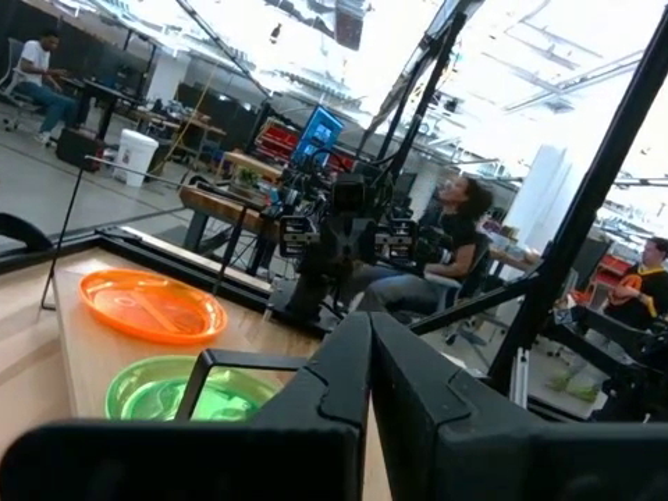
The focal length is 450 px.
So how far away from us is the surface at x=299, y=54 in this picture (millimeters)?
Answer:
approx. 4836 mm
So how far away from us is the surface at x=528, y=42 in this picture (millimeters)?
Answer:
approx. 3880 mm
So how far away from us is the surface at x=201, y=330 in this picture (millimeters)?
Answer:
approx. 503 mm
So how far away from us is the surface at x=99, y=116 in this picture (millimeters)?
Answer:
approx. 4946 mm
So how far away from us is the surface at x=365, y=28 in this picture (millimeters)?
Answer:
approx. 4476 mm
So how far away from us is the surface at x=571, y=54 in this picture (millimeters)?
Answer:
approx. 3823 mm
